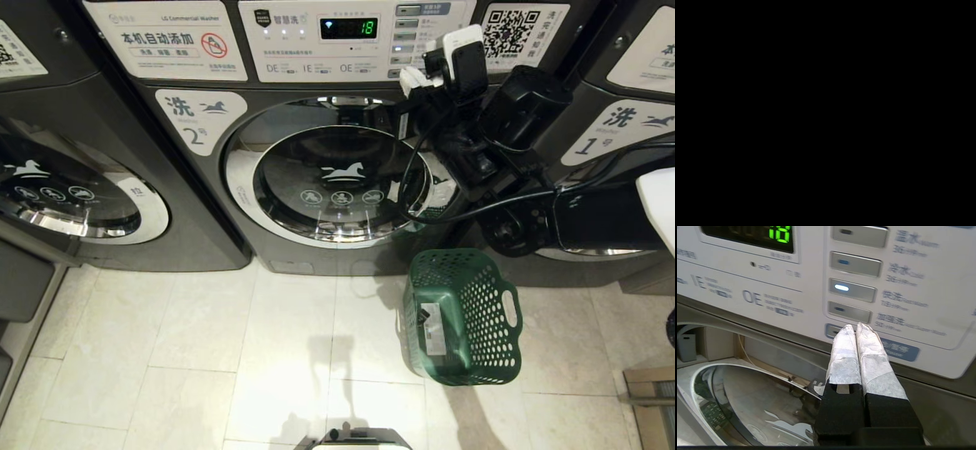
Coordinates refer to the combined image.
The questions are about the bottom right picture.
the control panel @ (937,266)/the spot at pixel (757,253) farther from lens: spot at pixel (757,253)
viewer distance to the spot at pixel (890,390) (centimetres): 8.0
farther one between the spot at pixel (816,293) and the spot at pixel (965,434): spot at pixel (965,434)
